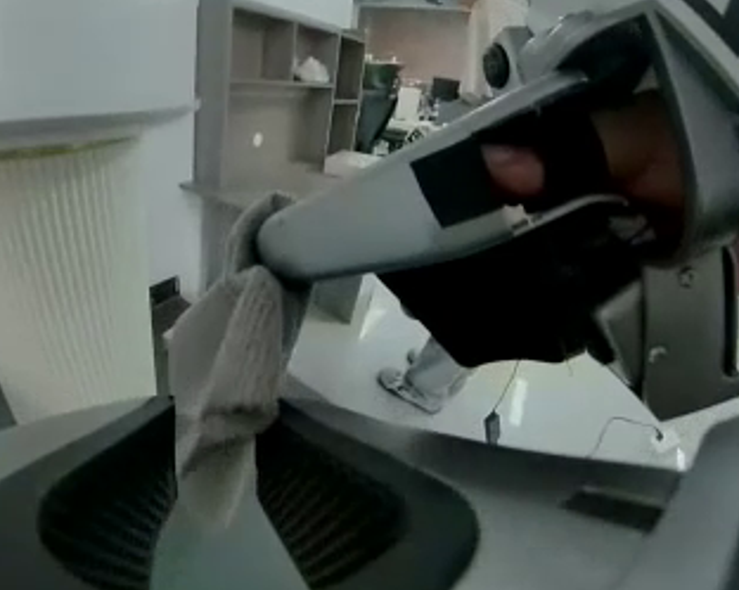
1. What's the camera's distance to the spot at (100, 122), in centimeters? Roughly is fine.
about 21 centimeters
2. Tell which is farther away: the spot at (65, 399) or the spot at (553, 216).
the spot at (65, 399)
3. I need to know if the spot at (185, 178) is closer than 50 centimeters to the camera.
no
